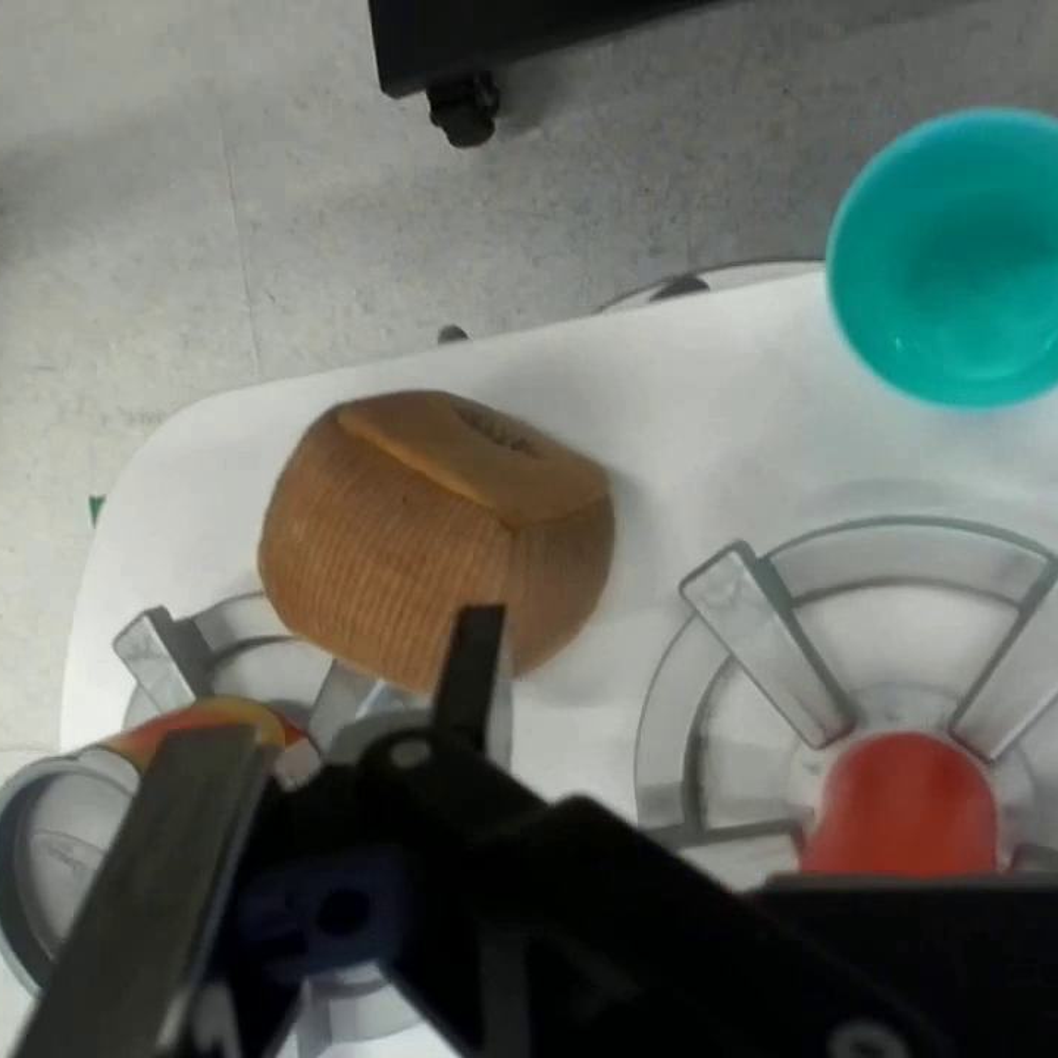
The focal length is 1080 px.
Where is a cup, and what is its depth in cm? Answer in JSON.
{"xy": [982, 256], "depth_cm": 20.3}
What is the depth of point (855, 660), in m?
0.253
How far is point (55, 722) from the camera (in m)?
0.972
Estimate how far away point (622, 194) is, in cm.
73.1
